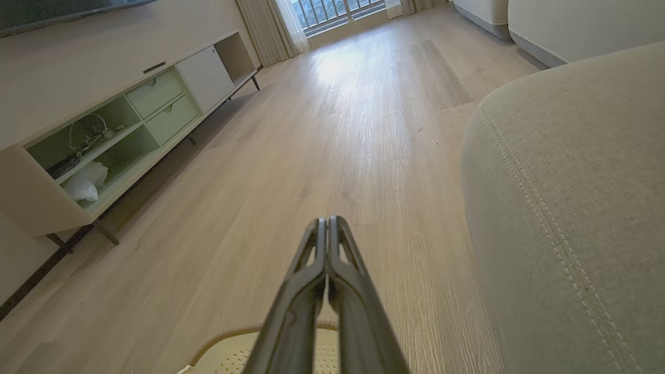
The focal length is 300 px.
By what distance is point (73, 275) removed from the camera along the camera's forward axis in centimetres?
114.9

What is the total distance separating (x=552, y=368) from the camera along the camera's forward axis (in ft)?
0.655

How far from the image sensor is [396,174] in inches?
37.36

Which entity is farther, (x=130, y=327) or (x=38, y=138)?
(x=38, y=138)

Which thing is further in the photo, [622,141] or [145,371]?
[145,371]

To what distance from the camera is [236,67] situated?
7.578 feet

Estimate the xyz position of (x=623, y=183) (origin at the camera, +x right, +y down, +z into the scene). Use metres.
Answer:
(0.212, -0.002, 0.218)

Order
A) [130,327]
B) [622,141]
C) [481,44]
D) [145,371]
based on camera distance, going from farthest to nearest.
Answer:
[481,44], [130,327], [145,371], [622,141]

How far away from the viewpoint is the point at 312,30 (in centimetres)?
336.4

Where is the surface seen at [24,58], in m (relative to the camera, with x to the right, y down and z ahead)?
(-1.368, -0.570, 1.223)

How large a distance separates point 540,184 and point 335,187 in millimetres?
755

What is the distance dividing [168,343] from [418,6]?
3413mm

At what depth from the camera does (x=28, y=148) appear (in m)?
1.075

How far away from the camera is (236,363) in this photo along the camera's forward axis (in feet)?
1.630

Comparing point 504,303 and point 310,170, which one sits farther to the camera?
point 310,170

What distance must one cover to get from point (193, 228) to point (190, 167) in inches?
25.87

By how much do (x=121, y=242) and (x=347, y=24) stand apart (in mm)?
3011

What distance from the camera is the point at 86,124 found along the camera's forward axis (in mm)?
1296

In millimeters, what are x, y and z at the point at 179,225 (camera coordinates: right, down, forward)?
(-603, 151, 1165)

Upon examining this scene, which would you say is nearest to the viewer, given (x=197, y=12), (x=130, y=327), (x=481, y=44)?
(x=130, y=327)

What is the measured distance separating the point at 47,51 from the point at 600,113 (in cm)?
199.7

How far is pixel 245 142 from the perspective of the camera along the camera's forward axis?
5.421 feet

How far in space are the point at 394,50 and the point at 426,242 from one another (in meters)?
1.816
